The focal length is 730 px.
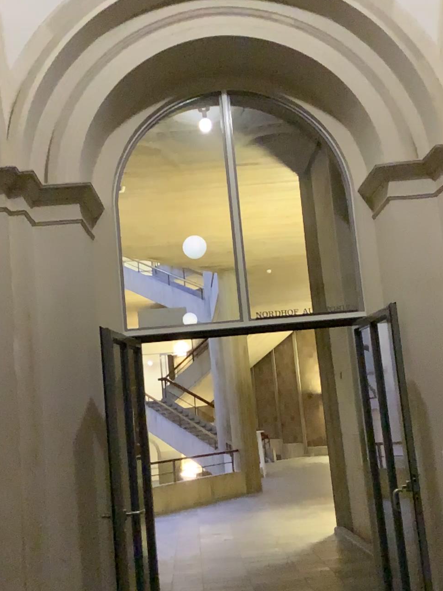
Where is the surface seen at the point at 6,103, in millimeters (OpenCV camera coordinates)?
(-1330, -1187, 4582)

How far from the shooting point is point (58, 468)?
443 cm

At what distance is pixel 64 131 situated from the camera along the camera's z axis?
15.6 feet

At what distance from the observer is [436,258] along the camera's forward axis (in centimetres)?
477

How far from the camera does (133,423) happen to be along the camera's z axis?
473cm

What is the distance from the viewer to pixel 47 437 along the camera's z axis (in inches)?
174

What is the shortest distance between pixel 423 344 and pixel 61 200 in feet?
8.42

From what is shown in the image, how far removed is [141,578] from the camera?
4480mm

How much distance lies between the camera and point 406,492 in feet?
14.7

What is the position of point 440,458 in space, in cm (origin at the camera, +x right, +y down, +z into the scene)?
(141, 105, 468)

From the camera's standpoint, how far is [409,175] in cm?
485

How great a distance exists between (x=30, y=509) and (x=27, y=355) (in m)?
0.92

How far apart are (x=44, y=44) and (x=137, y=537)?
3119 millimetres

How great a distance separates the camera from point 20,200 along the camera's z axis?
4.60 meters

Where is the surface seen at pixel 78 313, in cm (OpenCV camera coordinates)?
(-95, 12, 490)
